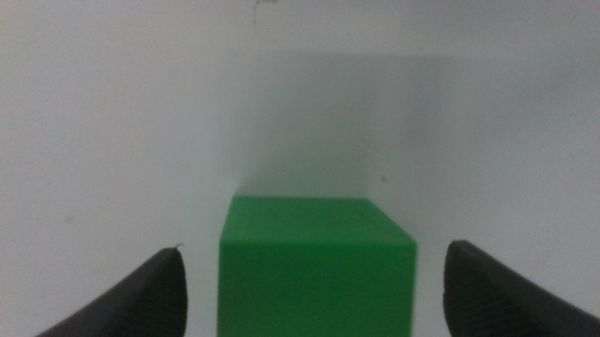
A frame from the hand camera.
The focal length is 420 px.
the surface at column 207, row 152–the surface at column 90, row 60 distance	0.050 m
the green cube at pixel column 317, row 267–the surface at column 507, row 122 distance	0.101 m
the surface at column 268, row 295–the surface at column 14, row 297 distance	0.108 m
